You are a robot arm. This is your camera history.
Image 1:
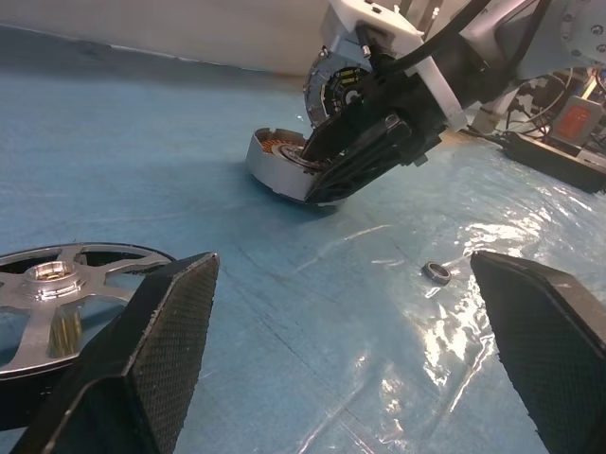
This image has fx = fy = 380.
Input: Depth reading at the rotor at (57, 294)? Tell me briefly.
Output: 4.6 inches, roughly.
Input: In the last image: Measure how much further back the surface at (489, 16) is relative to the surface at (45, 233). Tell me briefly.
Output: Depth difference is 1.3 inches.
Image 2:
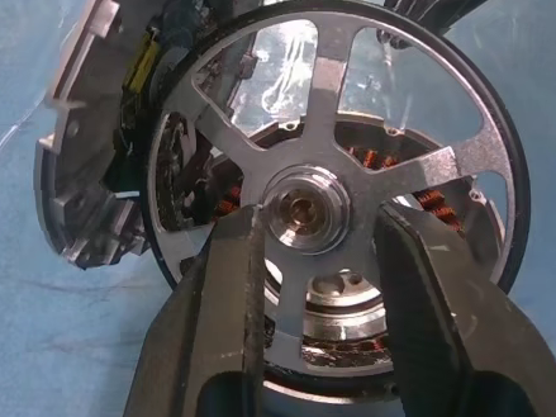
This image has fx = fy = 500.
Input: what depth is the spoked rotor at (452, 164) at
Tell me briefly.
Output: It's 4.0 inches away.
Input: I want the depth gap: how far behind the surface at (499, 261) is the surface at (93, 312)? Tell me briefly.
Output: 2.1 inches farther.
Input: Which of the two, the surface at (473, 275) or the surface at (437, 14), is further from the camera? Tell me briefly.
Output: That's the surface at (437, 14).
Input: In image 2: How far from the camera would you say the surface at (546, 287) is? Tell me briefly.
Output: The depth is 6.7 inches.
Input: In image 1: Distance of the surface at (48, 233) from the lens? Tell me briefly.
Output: I'd say 7.3 inches.
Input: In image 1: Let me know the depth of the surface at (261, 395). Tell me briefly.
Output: That's 5.7 inches.
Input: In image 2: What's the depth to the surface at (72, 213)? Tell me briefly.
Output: Estimated at 3.7 inches.
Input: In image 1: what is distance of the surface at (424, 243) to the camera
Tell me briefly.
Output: 12.0 inches or so.
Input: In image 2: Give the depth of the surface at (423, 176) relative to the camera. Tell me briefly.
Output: The camera is 4.0 inches from the surface at (423, 176).
